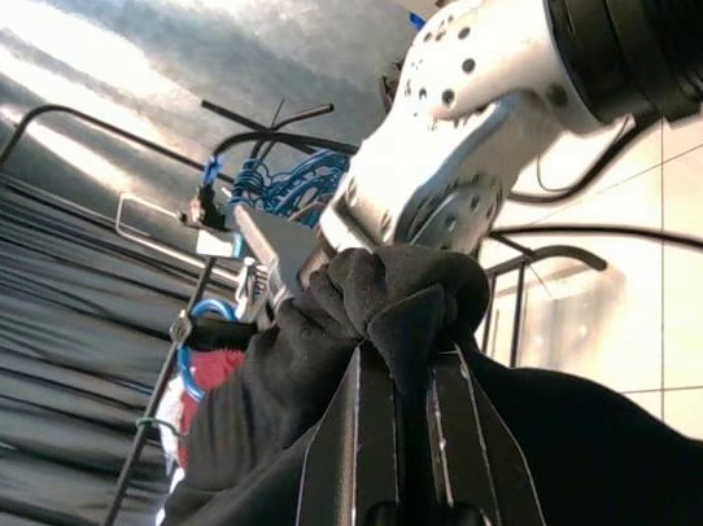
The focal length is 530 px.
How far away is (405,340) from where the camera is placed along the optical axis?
0.082 metres

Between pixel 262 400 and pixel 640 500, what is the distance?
0.084m

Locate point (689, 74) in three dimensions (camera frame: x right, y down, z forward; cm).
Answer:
(9.9, -5.5, 15.5)

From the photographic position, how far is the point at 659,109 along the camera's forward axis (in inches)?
6.66

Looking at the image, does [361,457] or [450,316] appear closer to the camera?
[361,457]

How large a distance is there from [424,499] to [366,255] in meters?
0.048

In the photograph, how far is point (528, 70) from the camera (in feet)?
0.556

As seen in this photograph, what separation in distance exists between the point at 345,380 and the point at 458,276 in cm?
3.1

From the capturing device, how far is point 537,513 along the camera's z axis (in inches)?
2.46

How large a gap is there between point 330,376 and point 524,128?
0.123 meters

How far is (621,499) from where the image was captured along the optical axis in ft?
0.327

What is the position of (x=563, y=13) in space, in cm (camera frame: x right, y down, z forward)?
(6.3, -7.4, 15.9)

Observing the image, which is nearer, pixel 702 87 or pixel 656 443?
pixel 656 443

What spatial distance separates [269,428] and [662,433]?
8.8 centimetres

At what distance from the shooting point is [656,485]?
0.102m

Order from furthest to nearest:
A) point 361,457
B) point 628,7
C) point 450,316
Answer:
1. point 628,7
2. point 450,316
3. point 361,457

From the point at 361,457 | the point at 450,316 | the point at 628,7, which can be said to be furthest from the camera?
the point at 628,7

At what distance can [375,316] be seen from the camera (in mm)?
86

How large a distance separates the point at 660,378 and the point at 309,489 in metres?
1.025

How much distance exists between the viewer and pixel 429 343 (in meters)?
0.085

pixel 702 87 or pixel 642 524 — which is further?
pixel 702 87

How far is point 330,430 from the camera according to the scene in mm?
74

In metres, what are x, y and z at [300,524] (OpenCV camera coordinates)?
(-0.006, 0.031, 0.062)
